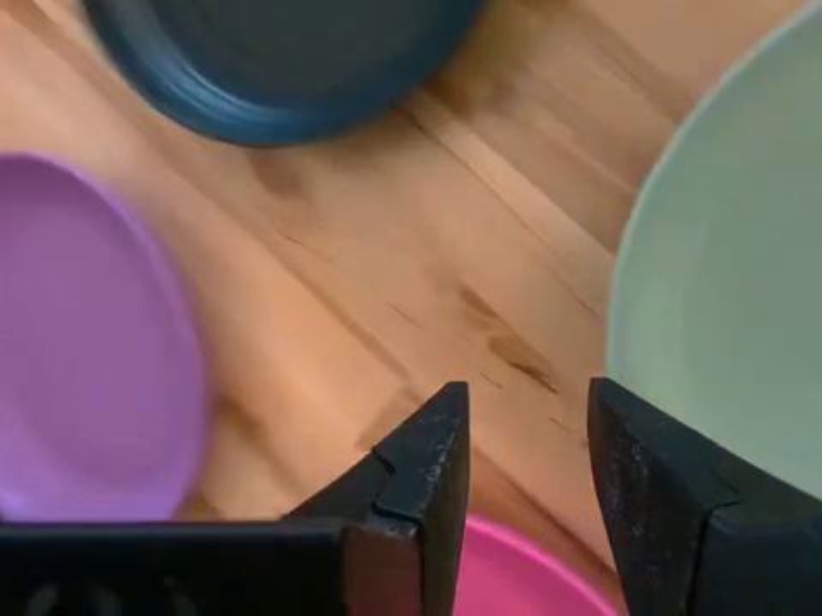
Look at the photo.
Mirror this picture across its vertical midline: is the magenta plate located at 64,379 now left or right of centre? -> right
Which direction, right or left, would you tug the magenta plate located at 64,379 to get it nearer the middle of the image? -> right
